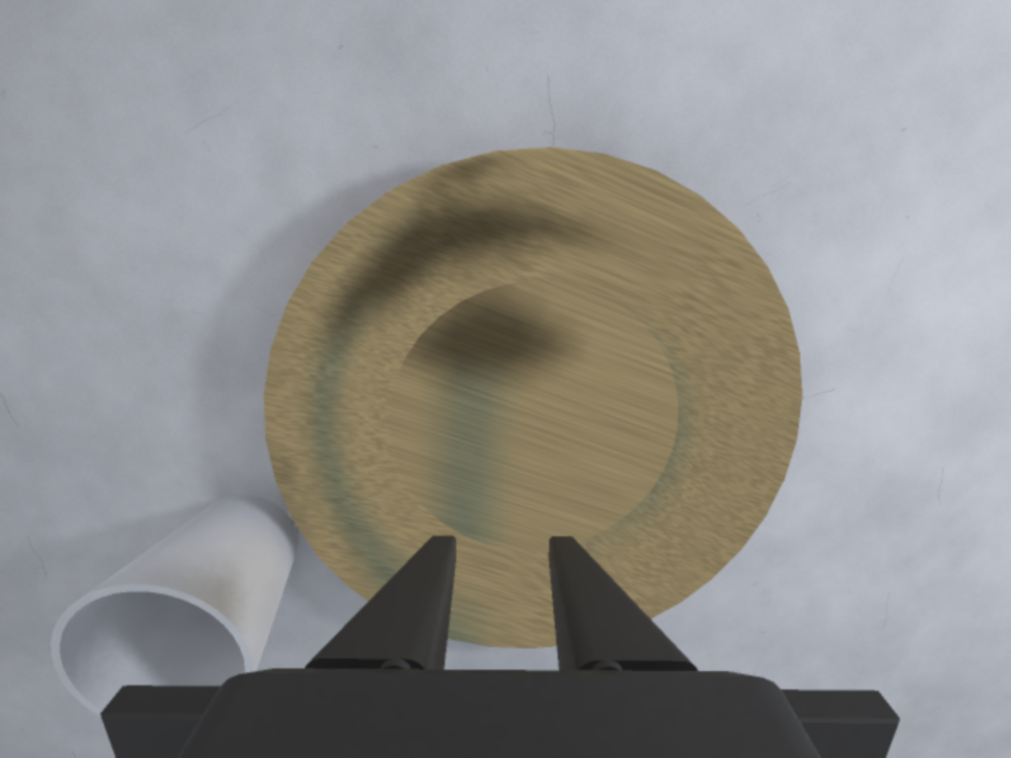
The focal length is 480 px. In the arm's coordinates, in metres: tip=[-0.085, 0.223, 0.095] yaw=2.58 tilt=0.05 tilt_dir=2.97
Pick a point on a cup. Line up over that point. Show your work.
Cup: at (172, 632)
Going straight down, the gripper lands at: (494, 418)
Error right in the picture ≈ -0.143 m
Error up in the picture ≈ -0.086 m
Picture right, in the arm's axes = (cos(yaw), sin(yaw)) = (cos(2.58), sin(2.58)) = (-0.846, 0.533)
Picture up, in the arm's axes = (-sin(yaw), cos(yaw)) = (-0.533, -0.846)
Move = error right × picture right + error up × picture up = -0.143 × (-0.846, 0.533) + (-0.086) × (-0.533, -0.846) = (0.167, -0.003) m
Goal = tip + move = (-0.085, 0.223) + (0.167, -0.003) = (0.082, 0.220) m
Length of the move = √(0.167² + (-0.003)²) = 0.167 m
Already lined up (within 0.02 m)? 0.167 ≥ 0.02, so no
